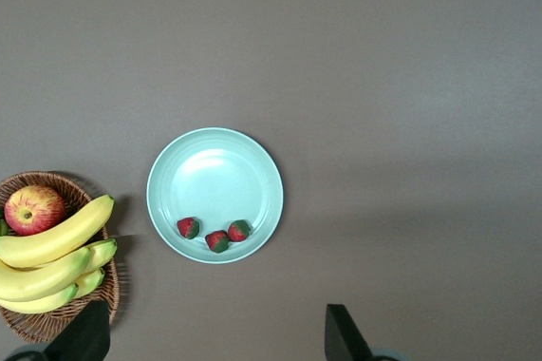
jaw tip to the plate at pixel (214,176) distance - 39 cm
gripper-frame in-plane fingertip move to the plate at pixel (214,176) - left 3 cm; up 4 cm
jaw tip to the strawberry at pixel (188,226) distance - 38 cm
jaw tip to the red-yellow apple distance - 44 cm
